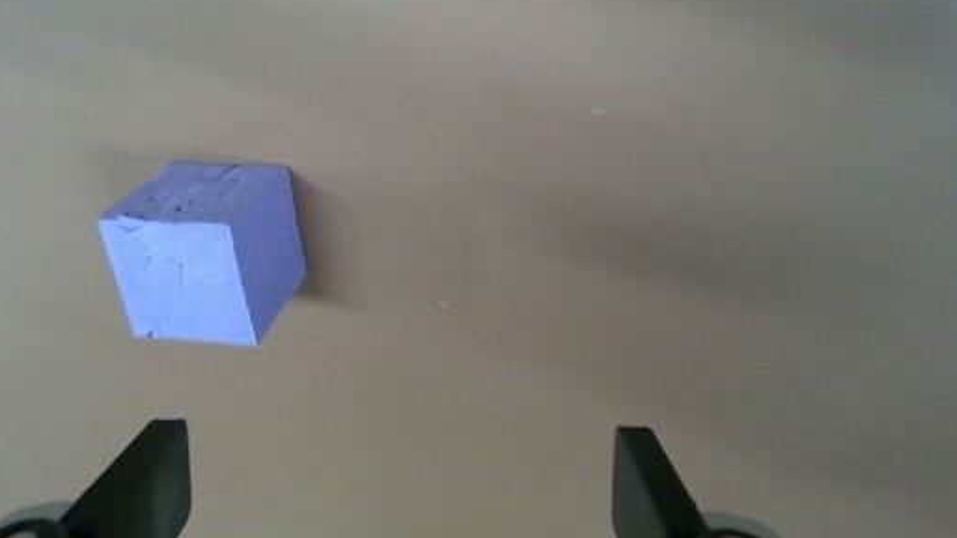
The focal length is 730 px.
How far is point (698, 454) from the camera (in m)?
0.356
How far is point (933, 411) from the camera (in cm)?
31.7
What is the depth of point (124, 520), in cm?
12.0
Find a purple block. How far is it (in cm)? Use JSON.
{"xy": [204, 245], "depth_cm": 29.4}
